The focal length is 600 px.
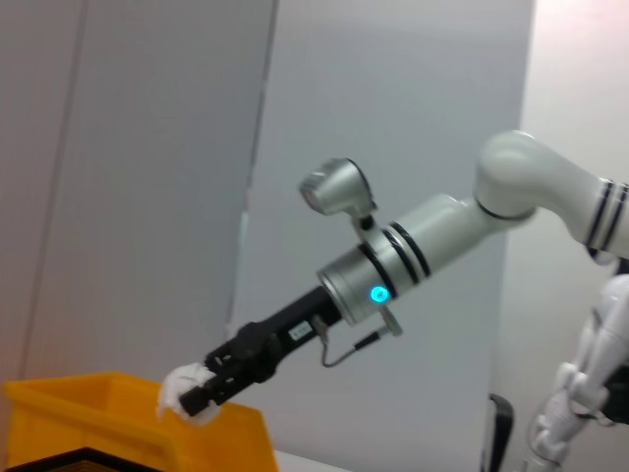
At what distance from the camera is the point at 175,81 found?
0.750m

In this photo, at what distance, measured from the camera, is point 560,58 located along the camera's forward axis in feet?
8.356

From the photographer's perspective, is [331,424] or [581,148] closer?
[331,424]

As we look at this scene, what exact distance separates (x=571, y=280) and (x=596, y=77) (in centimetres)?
85.1

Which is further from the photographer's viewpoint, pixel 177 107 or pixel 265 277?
pixel 265 277

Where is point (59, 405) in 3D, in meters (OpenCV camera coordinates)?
(-0.205, 0.138, 0.498)

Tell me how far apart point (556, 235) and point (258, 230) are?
72.72 inches

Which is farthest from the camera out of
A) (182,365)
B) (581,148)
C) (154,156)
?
(581,148)

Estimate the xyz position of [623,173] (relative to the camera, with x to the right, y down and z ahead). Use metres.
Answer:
(1.259, -0.259, 2.413)

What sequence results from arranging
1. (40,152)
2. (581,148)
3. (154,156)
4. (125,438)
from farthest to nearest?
(581,148) → (154,156) → (40,152) → (125,438)

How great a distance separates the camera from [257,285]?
0.947m

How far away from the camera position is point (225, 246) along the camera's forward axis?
91.6 cm

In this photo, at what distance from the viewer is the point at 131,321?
28.09 inches

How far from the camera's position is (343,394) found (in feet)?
2.936

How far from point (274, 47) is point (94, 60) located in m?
0.421

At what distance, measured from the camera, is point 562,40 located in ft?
8.383

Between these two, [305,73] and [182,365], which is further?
[305,73]

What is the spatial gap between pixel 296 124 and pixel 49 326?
0.511 m

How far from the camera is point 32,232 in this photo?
1.840ft

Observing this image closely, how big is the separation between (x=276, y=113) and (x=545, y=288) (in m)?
1.825

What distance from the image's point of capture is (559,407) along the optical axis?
188.4 cm

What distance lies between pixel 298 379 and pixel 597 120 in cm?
208.0

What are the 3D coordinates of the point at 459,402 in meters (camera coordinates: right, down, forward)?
(0.214, 0.232, 0.852)
